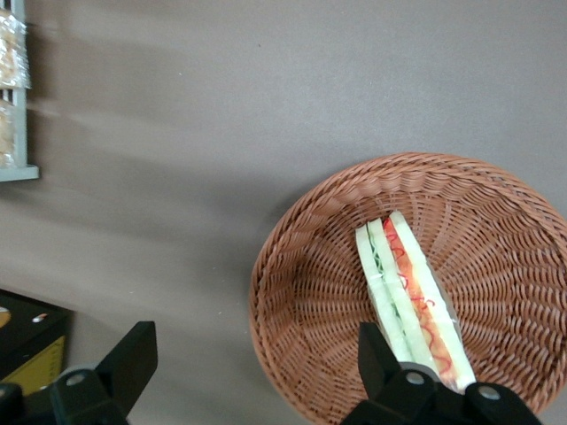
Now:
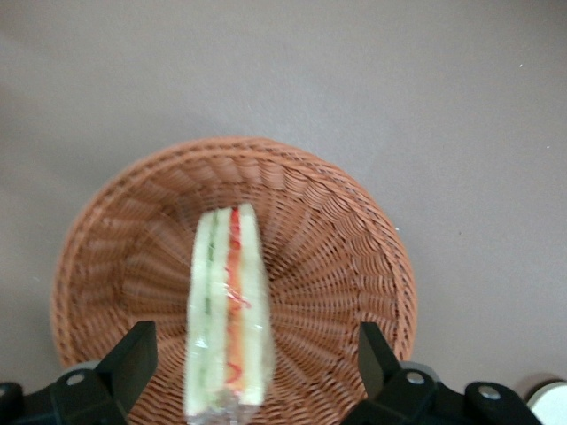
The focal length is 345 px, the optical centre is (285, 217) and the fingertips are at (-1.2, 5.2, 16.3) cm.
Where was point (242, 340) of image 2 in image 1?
[442, 334]
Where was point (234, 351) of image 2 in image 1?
[437, 346]
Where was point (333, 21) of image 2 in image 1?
[433, 21]
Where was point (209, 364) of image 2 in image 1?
[419, 360]
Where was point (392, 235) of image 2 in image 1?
[548, 209]
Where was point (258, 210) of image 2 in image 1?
[403, 214]
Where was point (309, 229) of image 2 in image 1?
[453, 220]
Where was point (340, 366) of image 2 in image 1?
[508, 339]
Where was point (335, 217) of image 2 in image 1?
[477, 203]
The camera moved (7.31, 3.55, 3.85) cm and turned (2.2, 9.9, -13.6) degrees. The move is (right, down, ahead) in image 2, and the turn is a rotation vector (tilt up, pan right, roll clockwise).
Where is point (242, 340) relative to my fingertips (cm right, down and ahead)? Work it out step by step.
Match in image 1: (442, 334)
Lens distortion: small
Corrected for the turn = (442, 334) rotated by (-2.2, -9.9, 13.6) degrees = (346, 368)
Parallax in x = 346 − 242 = 104 px
Pixels from centre = 346 − 285 = 61 px
Depth = (focal length × move right − pixels from centre × move ahead) ÷ parallax = (345 × 7.31 − 61 × 3.85) ÷ 104 = (2521.95 − 234.85) ÷ 104 = 2287.1 ÷ 104 = 22.0 cm
Right of the camera = (x − centre x) × depth ÷ focal length = (242 − 285) × 22.0 ÷ 345 = -2.7 cm
Down from the camera = (y − centre y) × depth ÷ focal length = (340 − 217) × 22.0 ÷ 345 = 7.8 cm
Offset = (right, down, depth) − fingertips = (-2.7, 7.8, 22.0) − (-1.2, 5.2, 16.3) = (-1.5, 2.6, 5.7) cm
Is that point where the fingertips would close? no
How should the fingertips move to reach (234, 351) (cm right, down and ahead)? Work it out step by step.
Match in image 1: (437, 346)
Lens distortion: small
Corrected for the turn = (437, 346) rotated by (-2.2, -9.9, 13.6) degrees = (339, 379)
Parallax in x = 339 − 234 = 105 px
Pixels from centre = 339 − 285 = 54 px
Depth = (focal length × move right − pixels from centre × move ahead) ÷ parallax = (345 × 7.31 − 54 × 3.85) ÷ 105 = (2521.95 − 207.9) ÷ 105 = 2314.05 ÷ 105 = 22.0 cm
Right of the camera ≈ -3.3 cm
Down from the camera ≈ 8.7 cm
Offset = (right, down, depth) − fingertips = (-3.3, 8.7, 22.0) − (-1.2, 5.2, 16.3) = (-2.1, 3.5, 5.7) cm
Is that point where the fingertips would close? no
